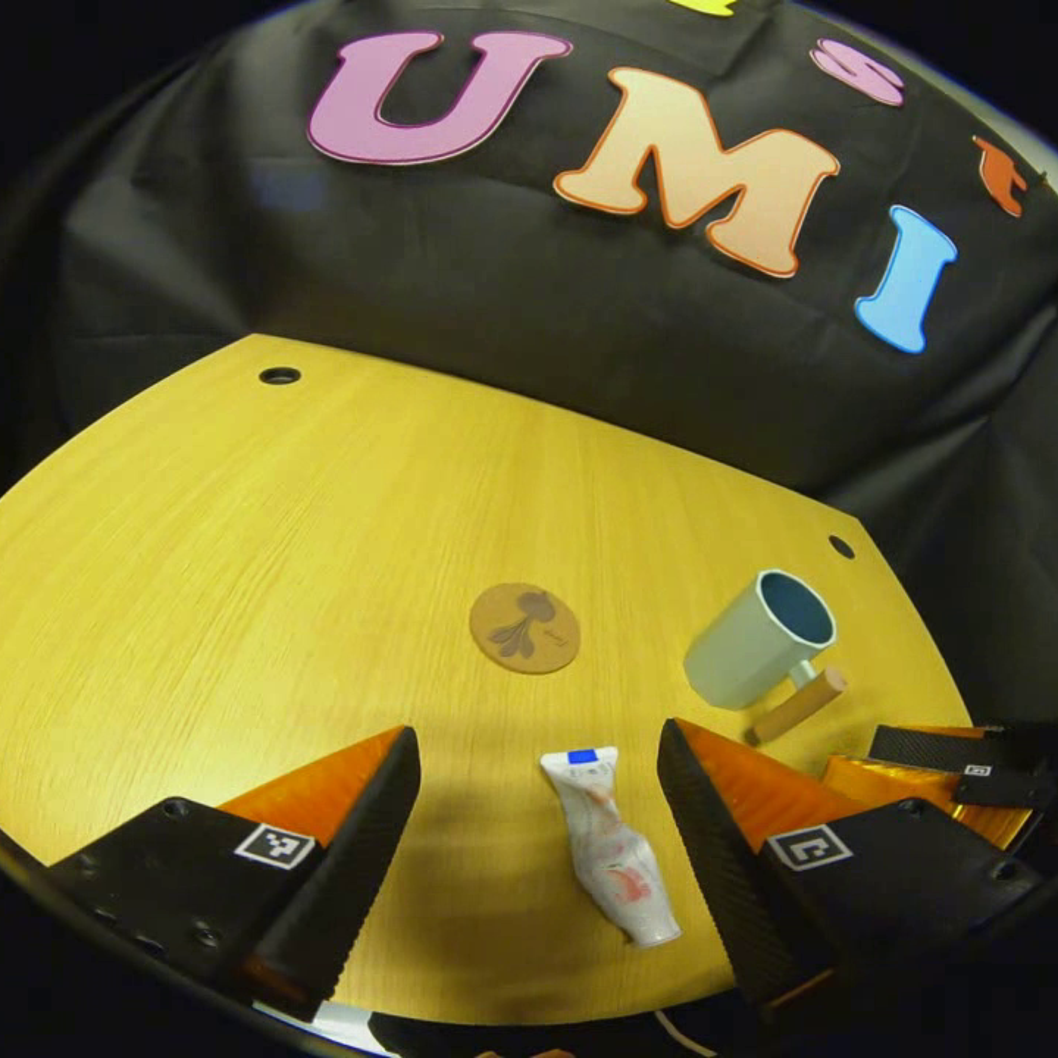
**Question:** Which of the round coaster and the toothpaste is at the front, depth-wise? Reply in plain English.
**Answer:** The toothpaste, it seems.

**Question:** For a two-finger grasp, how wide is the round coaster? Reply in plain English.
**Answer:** Something like 0.081m.

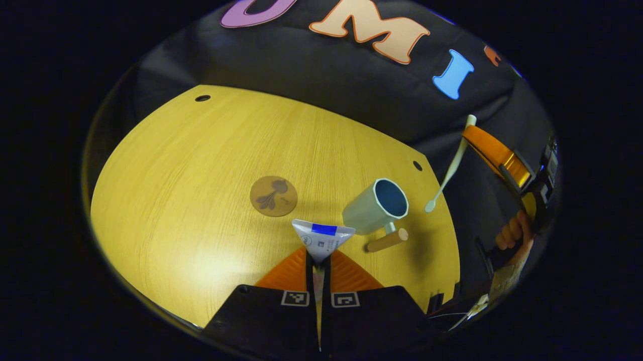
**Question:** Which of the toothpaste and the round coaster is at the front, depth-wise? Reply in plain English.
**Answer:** The toothpaste, it seems.

